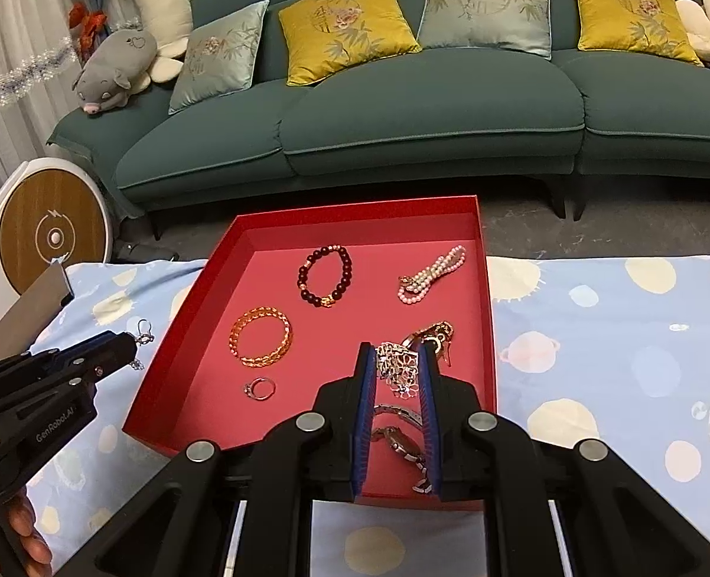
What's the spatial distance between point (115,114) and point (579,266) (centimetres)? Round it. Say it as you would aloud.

one hundred forty-five centimetres

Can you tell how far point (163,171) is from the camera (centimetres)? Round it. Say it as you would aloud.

ninety-five centimetres

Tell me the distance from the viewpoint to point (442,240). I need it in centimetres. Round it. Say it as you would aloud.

thirty-three centimetres

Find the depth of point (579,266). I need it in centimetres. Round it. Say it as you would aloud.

twenty-seven centimetres

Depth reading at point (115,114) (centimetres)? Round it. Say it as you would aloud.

one hundred one centimetres

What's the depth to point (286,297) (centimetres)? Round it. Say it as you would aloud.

thirty-three centimetres

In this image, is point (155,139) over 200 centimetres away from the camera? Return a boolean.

false

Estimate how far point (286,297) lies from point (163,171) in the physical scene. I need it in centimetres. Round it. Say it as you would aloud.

eighty-eight centimetres

